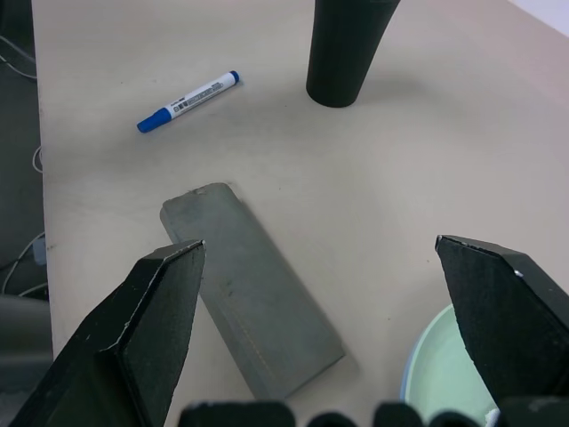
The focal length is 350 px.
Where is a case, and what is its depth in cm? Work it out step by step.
Location: (249, 302)
Opposite edges: (199, 188), (305, 382)
Apparent span = √((305 − 199)² + (382 − 188)²) = 221 px
Physical span ≈ 15.4 cm
Depth = focal length × physical span / apparent span = 350 × 15.4 / 221 = 24.4 cm
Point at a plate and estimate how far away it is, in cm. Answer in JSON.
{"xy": [445, 382], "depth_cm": 21.1}
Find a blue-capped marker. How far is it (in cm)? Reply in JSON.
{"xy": [188, 100], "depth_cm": 35.4}
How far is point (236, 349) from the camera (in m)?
0.215
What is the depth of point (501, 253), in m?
0.077
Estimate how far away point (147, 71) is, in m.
0.389
